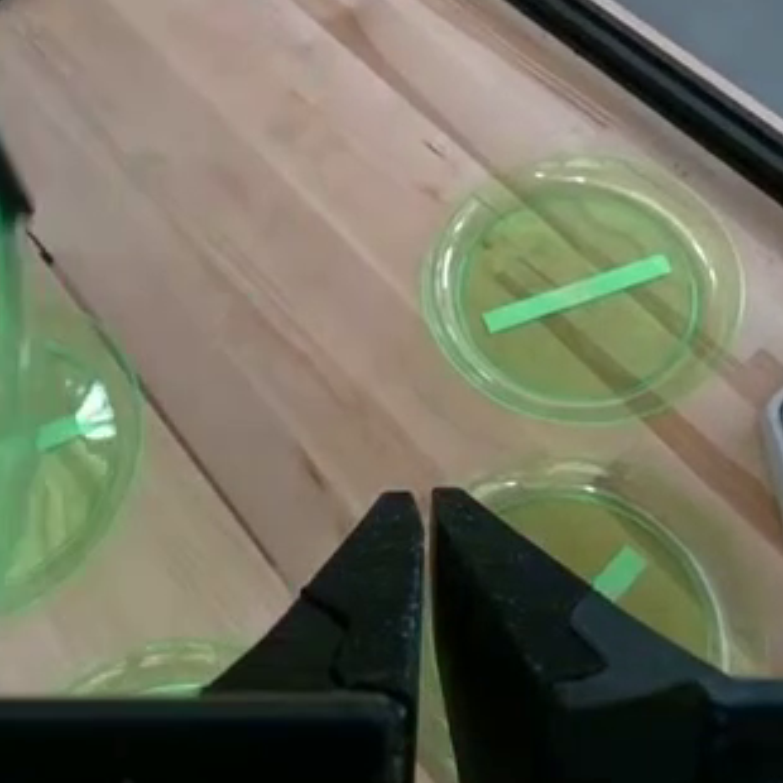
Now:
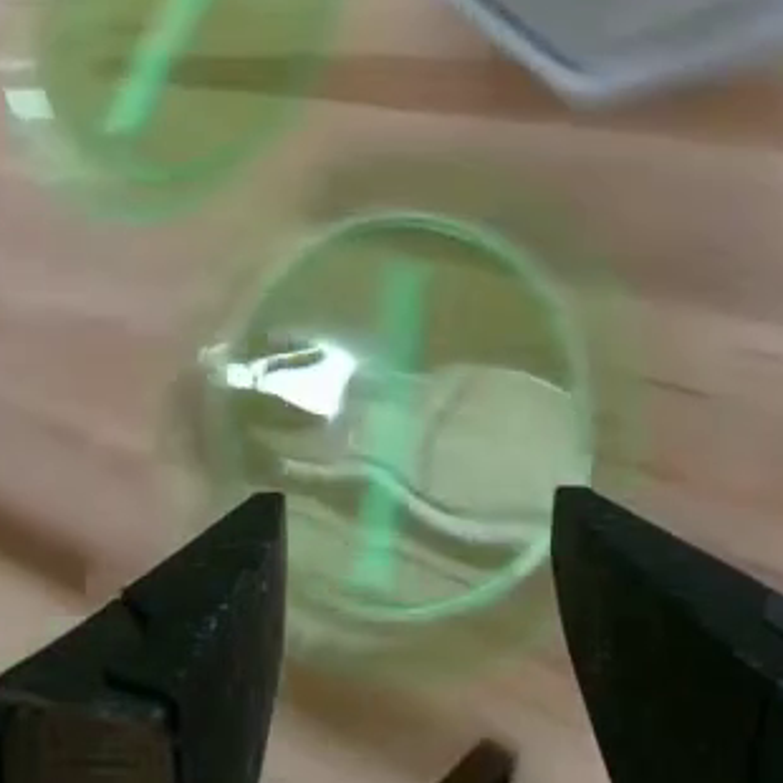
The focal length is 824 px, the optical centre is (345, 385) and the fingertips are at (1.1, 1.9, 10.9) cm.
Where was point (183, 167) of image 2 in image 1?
[511, 381]
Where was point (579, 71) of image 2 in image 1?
out of view
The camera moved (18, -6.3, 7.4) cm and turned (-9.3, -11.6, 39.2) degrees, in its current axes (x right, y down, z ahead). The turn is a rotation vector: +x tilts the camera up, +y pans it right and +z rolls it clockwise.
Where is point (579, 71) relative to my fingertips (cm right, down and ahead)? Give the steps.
Match in image 1: out of view, so can't triangulate
Depth: about 20.8 cm
Right of the camera = (x - centre x) * depth / focal length = (579 - 345) * 20.8 / 824 = 5.9 cm
Down from the camera = (y - centre y) * depth / focal length = (71 - 385) * 20.8 / 824 = -7.9 cm
From the fingertips = (right, down, depth) - fingertips = (5.9, -7.9, 20.8) - (1.1, 1.9, 10.9) = (4.8, -9.8, 9.9) cm
If I closed now, would that point be between the fingertips? no
